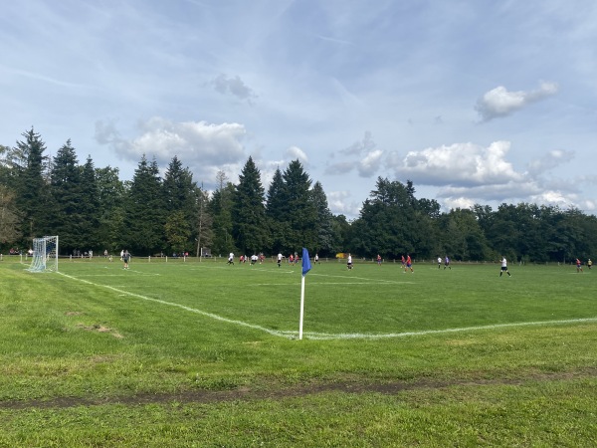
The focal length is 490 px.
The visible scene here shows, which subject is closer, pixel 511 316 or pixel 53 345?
pixel 53 345

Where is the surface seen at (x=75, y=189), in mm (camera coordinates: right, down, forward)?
(-34824, -5352, 76938)

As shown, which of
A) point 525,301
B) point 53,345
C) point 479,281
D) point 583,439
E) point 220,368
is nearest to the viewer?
point 583,439

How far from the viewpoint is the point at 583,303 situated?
1916cm

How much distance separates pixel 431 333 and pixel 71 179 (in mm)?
77523

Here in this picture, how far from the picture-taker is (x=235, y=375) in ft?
23.0

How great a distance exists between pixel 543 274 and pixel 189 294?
132ft

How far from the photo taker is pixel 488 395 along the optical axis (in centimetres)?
609

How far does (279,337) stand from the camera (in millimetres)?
10156

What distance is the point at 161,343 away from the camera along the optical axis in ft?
30.6

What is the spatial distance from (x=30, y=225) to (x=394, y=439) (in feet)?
269

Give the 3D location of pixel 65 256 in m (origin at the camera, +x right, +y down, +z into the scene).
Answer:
(-33.77, 4.68, 71.44)

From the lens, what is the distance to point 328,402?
19.0ft

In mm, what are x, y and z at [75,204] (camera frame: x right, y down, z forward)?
(-34371, -2985, 75938)

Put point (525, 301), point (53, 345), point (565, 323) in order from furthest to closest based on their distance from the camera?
point (525, 301) → point (565, 323) → point (53, 345)

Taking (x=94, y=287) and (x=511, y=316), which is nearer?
(x=511, y=316)

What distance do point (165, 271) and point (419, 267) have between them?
39.5 metres

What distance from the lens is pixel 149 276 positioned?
3092cm

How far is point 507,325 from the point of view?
43.3 feet

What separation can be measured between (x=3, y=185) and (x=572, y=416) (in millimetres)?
86911

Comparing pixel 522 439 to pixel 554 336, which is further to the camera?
pixel 554 336

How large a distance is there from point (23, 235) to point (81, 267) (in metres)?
40.2

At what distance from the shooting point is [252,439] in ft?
15.1
